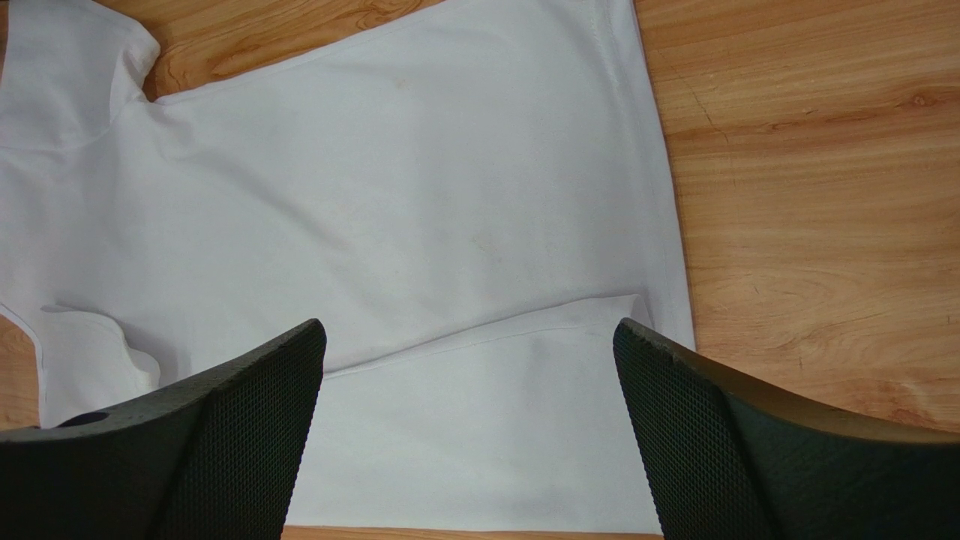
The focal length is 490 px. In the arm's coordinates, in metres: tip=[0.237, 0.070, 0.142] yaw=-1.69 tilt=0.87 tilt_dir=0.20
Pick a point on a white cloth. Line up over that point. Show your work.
White cloth: at (405, 188)
Spot straight below the gripper: (556, 282)
Offset right in the image ≈ -0.093 m
Offset up in the image ≈ 0.056 m
Image right, in the arm's axes = (cos(yaw), sin(yaw)) = (cos(-1.69), sin(-1.69)) = (-0.119, -0.993)
Image up, in the arm's axes = (-sin(yaw), cos(yaw)) = (0.993, -0.119)
Move = offset right * image right + offset up * image up = -0.093 * (-0.119, -0.993) + 0.056 * (0.993, -0.119) = (0.067, 0.086) m
Target = tip + move = (0.237, 0.070) + (0.067, 0.086) = (0.304, 0.156) m
Length of the move = sqrt(0.067^2 + 0.086^2) = 0.109 m
Lined up already (within 0.02 m)? 0.109 >= 0.02, so no
